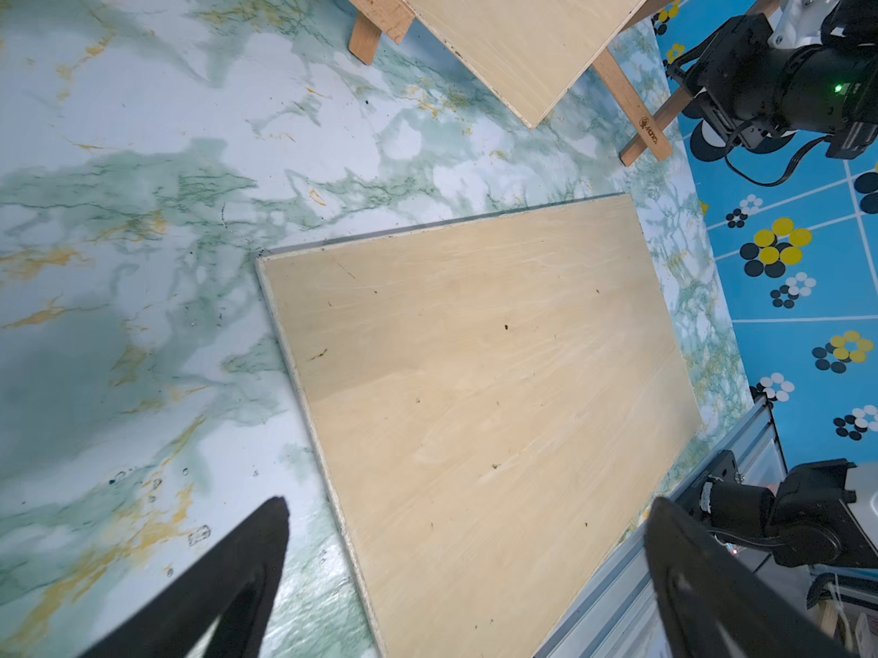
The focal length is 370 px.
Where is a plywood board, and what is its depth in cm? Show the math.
Position in the image: (480, 348)
Endpoints: (443, 227), (563, 612)
Apparent span = √((563 − 443)² + (612 − 227)²) = 403 px
Actual span ≈ 29.9 cm
Distance from the camera = focal length × actual span / apparent span = 370 × 29.9 / 403 = 27.5 cm
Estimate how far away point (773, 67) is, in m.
0.32
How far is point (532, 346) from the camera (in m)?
0.33
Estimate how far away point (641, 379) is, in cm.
42.3
